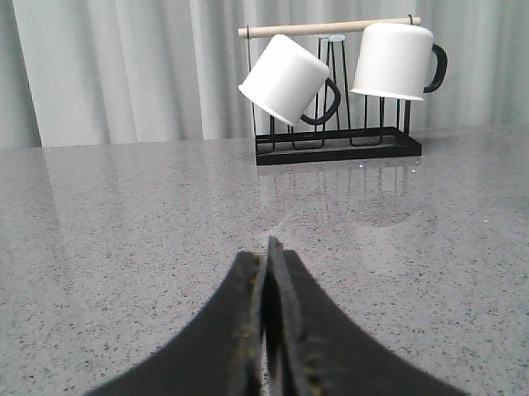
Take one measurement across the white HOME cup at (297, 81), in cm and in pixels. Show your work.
Real size ≈ 8.4 cm
Endpoints: (274, 116), (315, 57)
Apparent size = √((315 − 274)² + (116 − 57)²) = 72 px
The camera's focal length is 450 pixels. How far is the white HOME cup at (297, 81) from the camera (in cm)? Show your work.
Distance = focal length × real size / apparent size = 450 × 8.4 / 72 = 52.5 cm
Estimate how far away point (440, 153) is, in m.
0.62
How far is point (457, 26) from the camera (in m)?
0.71
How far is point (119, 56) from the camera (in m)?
0.72
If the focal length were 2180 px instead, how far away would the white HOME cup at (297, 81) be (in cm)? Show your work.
Distance = focal length × real size / apparent size = 2180 × 8.4 / 72 = 254.3 cm
